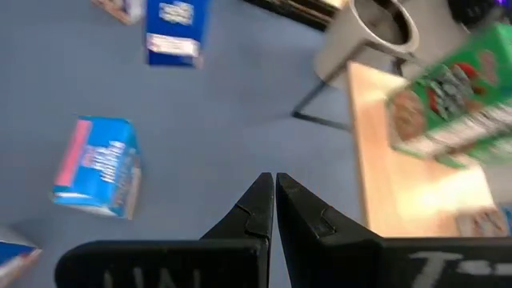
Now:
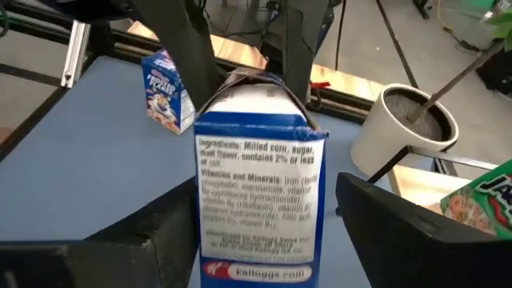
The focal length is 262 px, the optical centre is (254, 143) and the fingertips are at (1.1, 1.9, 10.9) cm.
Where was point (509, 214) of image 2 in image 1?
[442, 102]
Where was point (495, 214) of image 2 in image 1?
[430, 103]
